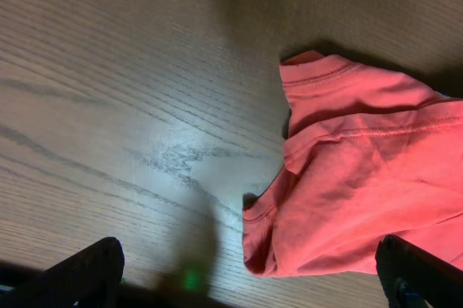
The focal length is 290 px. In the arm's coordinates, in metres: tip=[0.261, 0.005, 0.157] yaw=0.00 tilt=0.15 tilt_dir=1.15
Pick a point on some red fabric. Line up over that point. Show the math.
Red fabric: pixel (408, 158)
Going straight down, the gripper lands at: (238, 128)
Error right in the picture ≈ 0.143 m
Error up in the picture ≈ -0.020 m
Picture right, in the arm's axes = (cos(yaw), sin(yaw)) = (cos(0.00), sin(0.00)) = (1.000, 0.000)
Picture up, in the arm's axes = (-sin(yaw), cos(yaw)) = (0.000, 1.000)
Move = error right × picture right + error up × picture up = 0.143 × (1.000, 0.000) + (-0.020) × (0.000, 1.000) = (0.143, -0.020) m
New position = tip + move = (0.261, 0.005) + (0.143, -0.020) = (0.404, -0.015) m
Distance to move = √(0.143² + (-0.020)²) = 0.144 m
Lined up before the move (within 0.02 m)? 0.144 ≥ 0.02, so no
